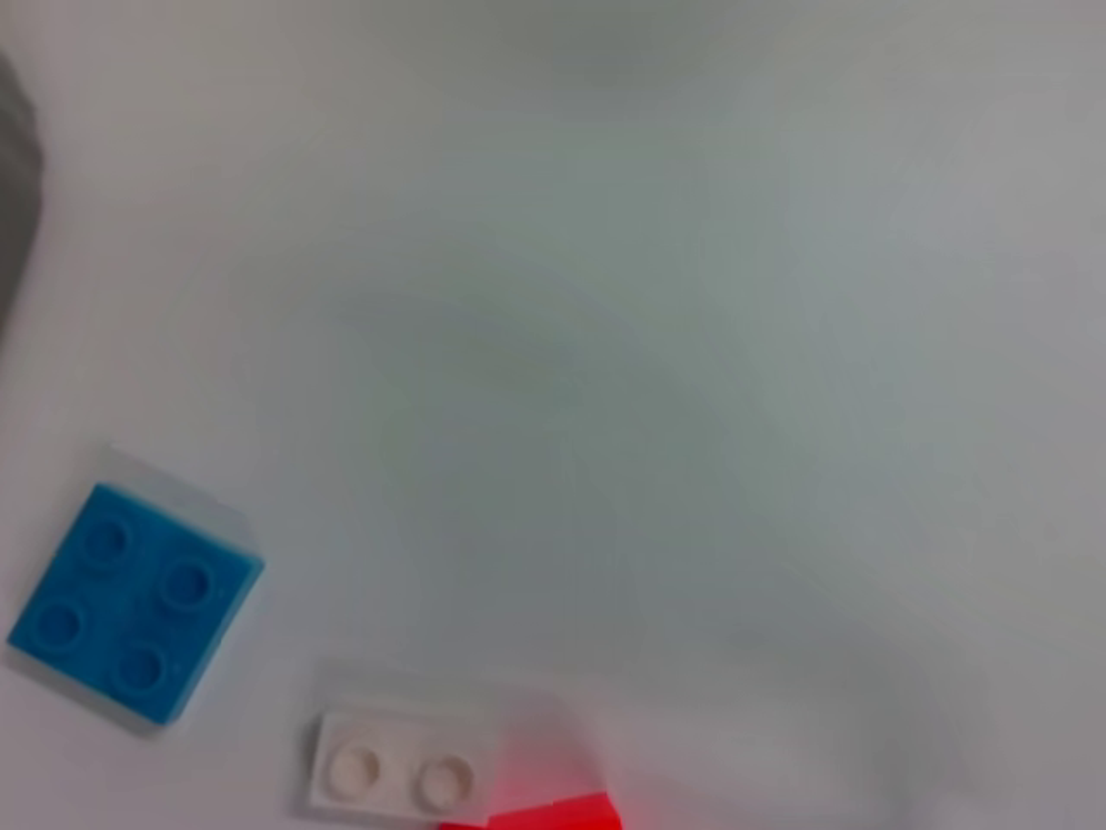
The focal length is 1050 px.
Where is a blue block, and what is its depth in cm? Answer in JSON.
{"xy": [135, 602], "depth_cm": 18.2}
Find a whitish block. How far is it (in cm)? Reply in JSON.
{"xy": [405, 768], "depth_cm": 18.2}
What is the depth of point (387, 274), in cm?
20.2
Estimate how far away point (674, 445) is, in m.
0.201
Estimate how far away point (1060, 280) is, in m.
0.209
